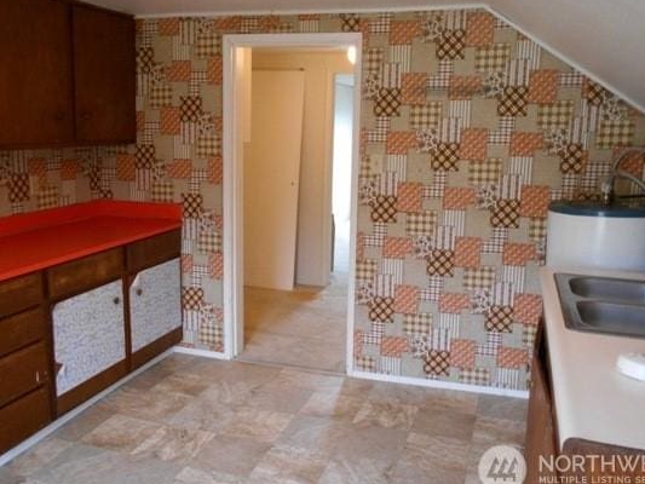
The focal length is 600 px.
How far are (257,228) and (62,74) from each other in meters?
2.35

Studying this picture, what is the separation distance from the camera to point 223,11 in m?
3.20

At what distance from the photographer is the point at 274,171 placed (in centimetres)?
494

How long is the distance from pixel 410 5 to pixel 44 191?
2.18m

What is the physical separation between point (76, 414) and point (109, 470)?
542mm

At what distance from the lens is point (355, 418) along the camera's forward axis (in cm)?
290

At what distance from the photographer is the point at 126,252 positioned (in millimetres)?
3020

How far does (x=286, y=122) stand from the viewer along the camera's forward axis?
16.0 ft

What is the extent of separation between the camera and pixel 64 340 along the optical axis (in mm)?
2642

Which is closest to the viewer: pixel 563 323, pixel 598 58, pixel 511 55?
pixel 563 323

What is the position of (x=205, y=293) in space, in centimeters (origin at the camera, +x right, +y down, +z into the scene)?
(-70, 31, 357)

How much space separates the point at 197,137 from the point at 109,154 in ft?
1.93

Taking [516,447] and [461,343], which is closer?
[516,447]

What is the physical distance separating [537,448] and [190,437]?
1.61 metres

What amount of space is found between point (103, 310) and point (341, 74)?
9.35 ft

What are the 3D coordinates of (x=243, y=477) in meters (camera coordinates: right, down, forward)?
(-0.31, 0.94, 2.39)

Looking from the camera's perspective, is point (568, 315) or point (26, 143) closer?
point (568, 315)

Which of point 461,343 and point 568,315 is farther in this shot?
point 461,343

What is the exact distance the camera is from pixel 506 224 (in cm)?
301

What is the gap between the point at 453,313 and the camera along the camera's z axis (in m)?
3.16

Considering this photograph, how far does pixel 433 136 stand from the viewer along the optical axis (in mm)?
3024

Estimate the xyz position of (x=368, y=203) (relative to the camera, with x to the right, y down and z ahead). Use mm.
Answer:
(245, -203, 3177)

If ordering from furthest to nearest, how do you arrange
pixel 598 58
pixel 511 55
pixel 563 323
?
1. pixel 511 55
2. pixel 598 58
3. pixel 563 323
